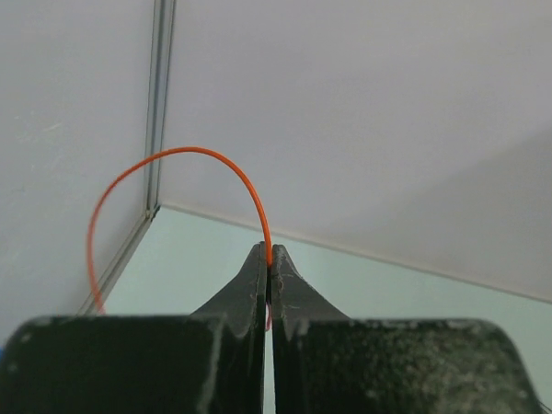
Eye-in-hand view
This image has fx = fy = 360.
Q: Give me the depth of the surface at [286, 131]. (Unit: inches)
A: about 30.2 inches
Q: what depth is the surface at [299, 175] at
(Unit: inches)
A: about 32.3 inches
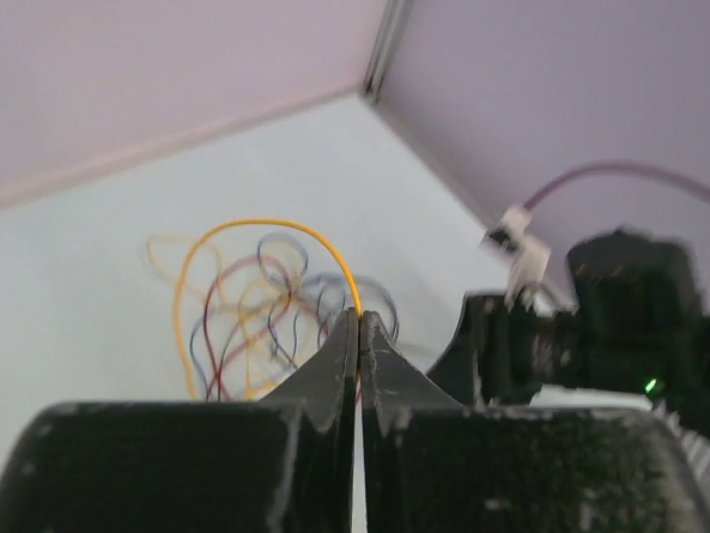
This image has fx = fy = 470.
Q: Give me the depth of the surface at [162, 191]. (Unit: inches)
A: about 25.6 inches
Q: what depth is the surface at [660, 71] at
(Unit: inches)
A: about 21.3 inches
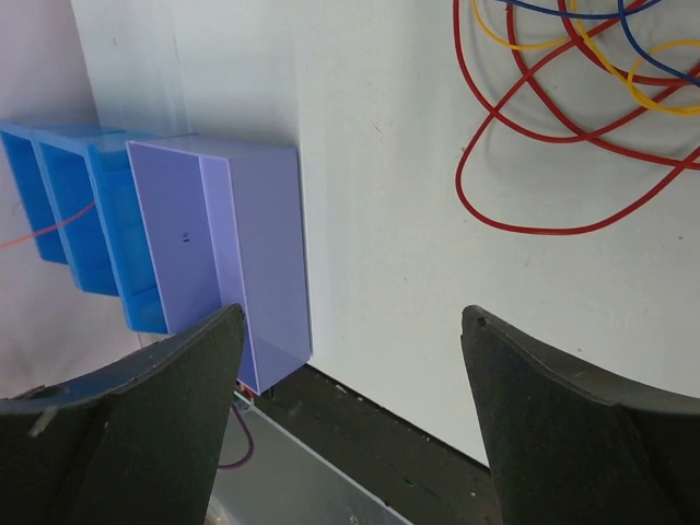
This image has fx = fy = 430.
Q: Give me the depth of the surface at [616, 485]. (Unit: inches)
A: about 2.5 inches
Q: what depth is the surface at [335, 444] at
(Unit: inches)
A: about 18.9 inches
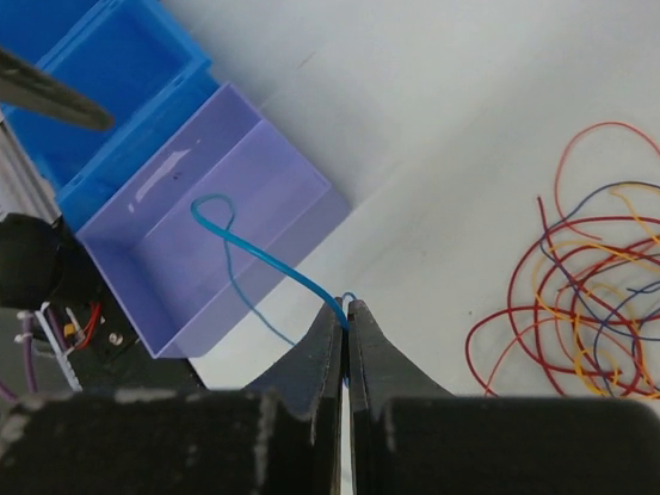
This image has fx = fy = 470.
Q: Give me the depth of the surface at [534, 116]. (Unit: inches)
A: about 17.2 inches
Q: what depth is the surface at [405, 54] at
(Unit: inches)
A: about 19.6 inches
